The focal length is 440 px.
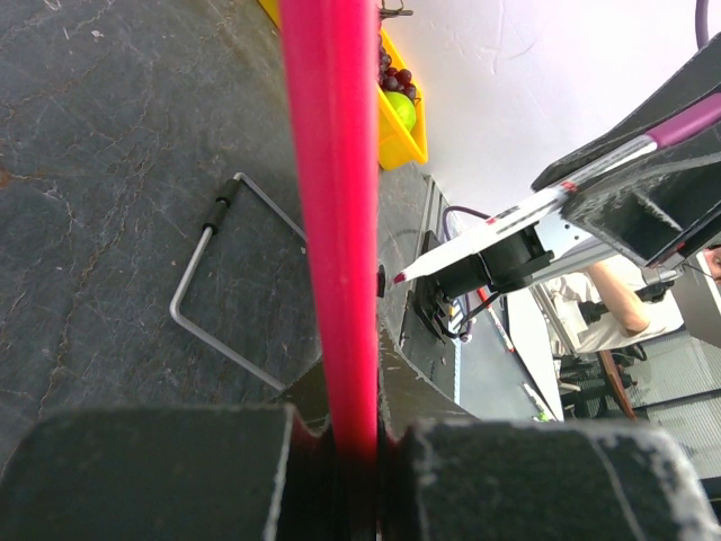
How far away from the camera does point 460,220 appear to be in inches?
35.61

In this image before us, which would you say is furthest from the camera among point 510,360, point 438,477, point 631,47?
point 510,360

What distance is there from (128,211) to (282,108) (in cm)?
24.5

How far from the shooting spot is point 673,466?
3.1cm

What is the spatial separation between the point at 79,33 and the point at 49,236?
0.468 ft

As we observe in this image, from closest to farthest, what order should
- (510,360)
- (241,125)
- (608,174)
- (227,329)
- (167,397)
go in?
(608,174) < (167,397) < (227,329) < (241,125) < (510,360)

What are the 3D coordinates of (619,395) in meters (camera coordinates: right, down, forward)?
(1.951, 0.958, 3.397)

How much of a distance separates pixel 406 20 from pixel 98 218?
660mm

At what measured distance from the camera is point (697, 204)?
0.207 metres

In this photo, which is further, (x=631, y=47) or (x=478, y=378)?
(x=631, y=47)

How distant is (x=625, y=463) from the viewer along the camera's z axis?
0.031m

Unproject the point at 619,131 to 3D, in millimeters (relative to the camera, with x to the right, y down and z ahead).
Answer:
(112, -63, 195)

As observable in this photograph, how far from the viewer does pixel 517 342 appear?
90.5cm

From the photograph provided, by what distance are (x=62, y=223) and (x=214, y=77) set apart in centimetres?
20.8

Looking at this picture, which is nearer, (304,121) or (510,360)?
(304,121)

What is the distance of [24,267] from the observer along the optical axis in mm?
187

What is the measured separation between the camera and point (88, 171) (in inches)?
9.07

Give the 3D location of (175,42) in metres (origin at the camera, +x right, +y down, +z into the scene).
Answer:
(-0.148, -0.176, 0.336)

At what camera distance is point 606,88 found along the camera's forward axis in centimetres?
73.2

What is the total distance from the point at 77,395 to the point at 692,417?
432.2cm

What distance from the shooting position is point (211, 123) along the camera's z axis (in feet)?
1.101

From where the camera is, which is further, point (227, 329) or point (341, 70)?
point (227, 329)
